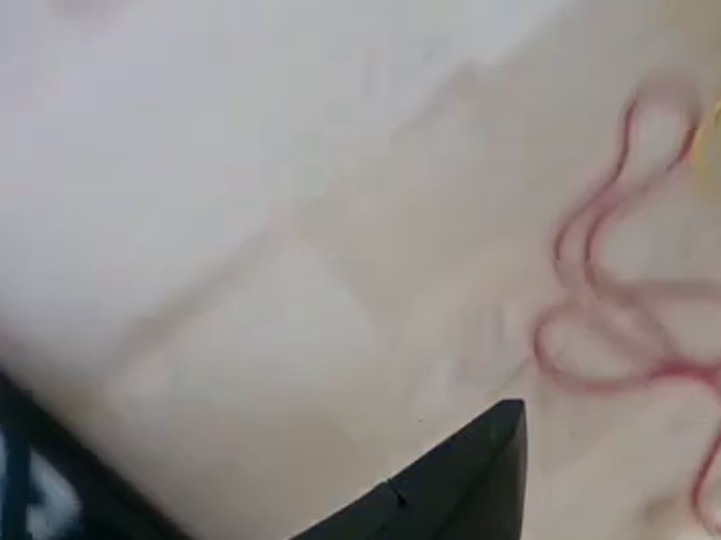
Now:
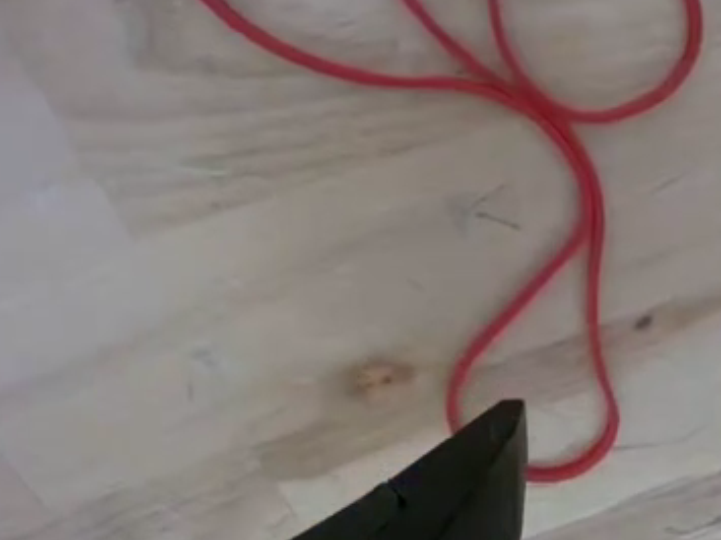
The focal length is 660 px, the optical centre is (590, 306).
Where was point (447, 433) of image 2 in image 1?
[697, 526]
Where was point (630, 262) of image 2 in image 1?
out of view
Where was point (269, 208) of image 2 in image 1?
[595, 449]
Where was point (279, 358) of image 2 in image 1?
[613, 513]
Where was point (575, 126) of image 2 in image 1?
[713, 372]
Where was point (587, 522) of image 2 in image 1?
out of view
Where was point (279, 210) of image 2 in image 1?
[599, 449]
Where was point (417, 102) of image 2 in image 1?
[644, 387]
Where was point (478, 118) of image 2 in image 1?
[671, 384]
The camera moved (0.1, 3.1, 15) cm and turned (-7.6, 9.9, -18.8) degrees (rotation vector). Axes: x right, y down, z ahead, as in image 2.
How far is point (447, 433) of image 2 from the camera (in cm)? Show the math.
In image 1: (697, 526)
Lens distortion: small
Corrected for the turn = (697, 526) rotated by (7.6, -9.9, 18.8) degrees = (523, 436)
Disparity in x = 523 − 447 = 76 px
Pixels from centre = 523 − 590 = -67 px
Depth = (focal length × move right − pixels from centre × move ahead) ÷ disparity = (660 × 0.1 − (-67) × 15) ÷ 76 = (66 − (-1005)) ÷ 76 = 1071 ÷ 76 = 14.1 cm
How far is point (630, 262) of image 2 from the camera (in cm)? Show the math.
In image 1: out of view, so can't triangulate
Depth ≈ 13.1 cm
